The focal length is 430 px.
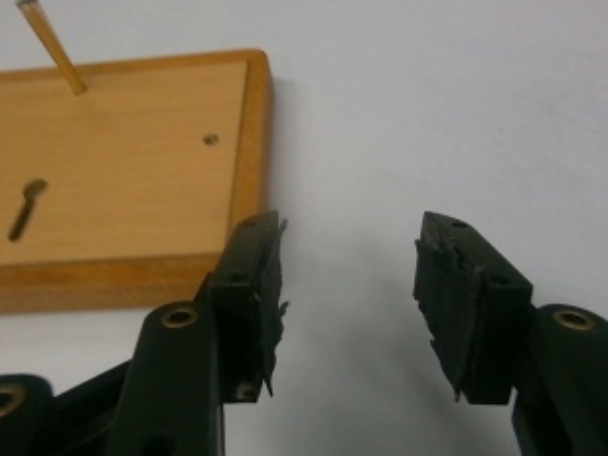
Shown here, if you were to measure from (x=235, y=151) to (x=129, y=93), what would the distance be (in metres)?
0.067

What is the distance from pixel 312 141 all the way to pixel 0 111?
14.4cm

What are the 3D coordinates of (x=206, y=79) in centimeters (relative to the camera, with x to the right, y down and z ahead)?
(-4.4, -6.7, 19.5)

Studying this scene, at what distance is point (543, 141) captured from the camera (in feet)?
0.601

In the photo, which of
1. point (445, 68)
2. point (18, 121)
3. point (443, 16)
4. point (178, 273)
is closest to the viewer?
point (178, 273)

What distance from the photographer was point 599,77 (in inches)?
7.99

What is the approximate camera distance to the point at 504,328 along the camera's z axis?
0.071 meters

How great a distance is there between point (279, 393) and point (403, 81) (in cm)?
15.9

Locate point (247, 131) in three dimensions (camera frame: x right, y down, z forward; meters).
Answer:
(-0.023, -0.039, 0.174)

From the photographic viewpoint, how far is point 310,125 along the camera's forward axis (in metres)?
0.203

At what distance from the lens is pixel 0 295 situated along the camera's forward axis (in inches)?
5.70

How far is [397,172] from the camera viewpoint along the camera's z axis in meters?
0.182

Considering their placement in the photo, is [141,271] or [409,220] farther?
[409,220]

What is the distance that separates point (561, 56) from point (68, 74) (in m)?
0.237

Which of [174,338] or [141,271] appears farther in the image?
[141,271]

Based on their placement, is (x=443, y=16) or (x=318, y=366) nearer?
(x=318, y=366)

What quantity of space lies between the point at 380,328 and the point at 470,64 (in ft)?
0.494

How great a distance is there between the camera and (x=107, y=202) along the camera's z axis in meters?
0.159

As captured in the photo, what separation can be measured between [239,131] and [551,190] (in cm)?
12.6

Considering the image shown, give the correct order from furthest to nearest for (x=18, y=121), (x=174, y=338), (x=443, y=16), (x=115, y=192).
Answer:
(x=443, y=16), (x=18, y=121), (x=115, y=192), (x=174, y=338)

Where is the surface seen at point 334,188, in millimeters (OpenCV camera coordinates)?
(13, -17, 180)

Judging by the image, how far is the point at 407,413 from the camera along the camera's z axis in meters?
0.128

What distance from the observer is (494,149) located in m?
0.184
